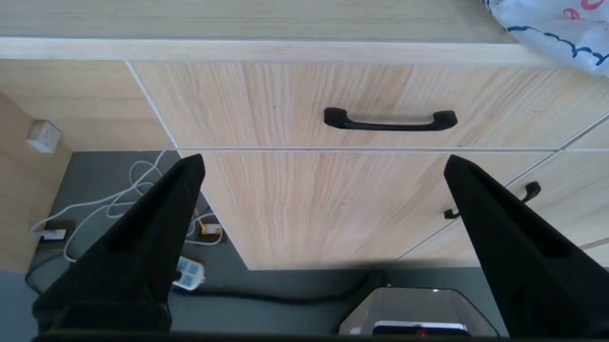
Query: What's the spatial distance between the black handle @ (390, 126) and the point at (545, 94)? Measure in centimeters. Return JSON.
Result: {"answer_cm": 13.5}
Query: Let me know the depth of the black handle @ (390, 126). Measure in centimeters. Return JSON.
Result: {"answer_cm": 27.6}
Query: Now determine: the point at (545, 94) or the point at (556, 180), which is farther from the camera? Return JSON.
Result: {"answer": "point at (556, 180)"}
Query: Now determine: the point at (440, 240) or the point at (301, 196), which is farther from the camera? Return JSON.
Result: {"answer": "point at (440, 240)"}
Query: Distance of the point at (25, 72) from the lens? Measure in centimeters. Return JSON.
Result: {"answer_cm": 75.8}
